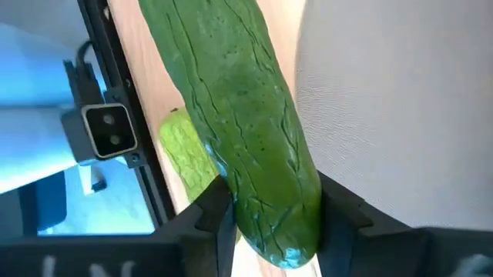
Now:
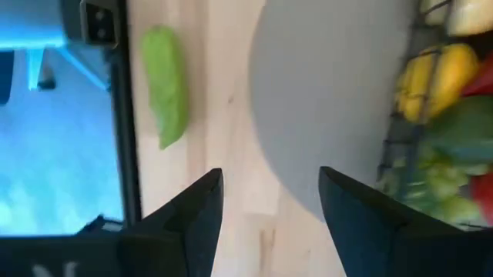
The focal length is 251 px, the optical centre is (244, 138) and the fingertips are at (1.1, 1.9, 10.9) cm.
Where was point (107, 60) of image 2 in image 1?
[131, 164]
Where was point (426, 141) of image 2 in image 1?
out of view
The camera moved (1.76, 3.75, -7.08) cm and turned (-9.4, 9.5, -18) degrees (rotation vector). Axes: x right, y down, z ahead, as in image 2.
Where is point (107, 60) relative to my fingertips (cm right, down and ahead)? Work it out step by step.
Match in image 1: (131, 164)
Lens distortion: small
Without the rotation = (131, 164) rotated by (9.4, -9.5, 18) degrees = (80, 77)
Parallax in x = 80 - 107 = -27 px
Pixels from centre = 80 - 244 = -164 px
Depth = (focal length * move right - pixels from centre * move ahead) / parallax = (251 * 1.76 - (-164) * (-7.08)) / (-27) = (441.76 - 1161.12) / (-27) = -719.36 / (-27) = 26.6 cm
Right of the camera: about -14.7 cm
Down from the camera: about -8.4 cm
From the fingertips = (right, down, depth) - fingertips = (-14.7, -8.4, 26.6) - (1.1, 1.9, 10.9) = (-15.8, -10.3, 15.7) cm
Between the fingers? no
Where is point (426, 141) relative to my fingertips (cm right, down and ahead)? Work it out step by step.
Match in image 1: out of view, so can't triangulate
Depth by eye: about 20.3 cm
Right of the camera: about 14.9 cm
Down from the camera: about 0.2 cm
From the fingertips = (right, down, depth) - fingertips = (14.9, 0.2, 20.3) - (1.1, 1.9, 10.9) = (13.8, -1.7, 9.4) cm
Between the fingers? no
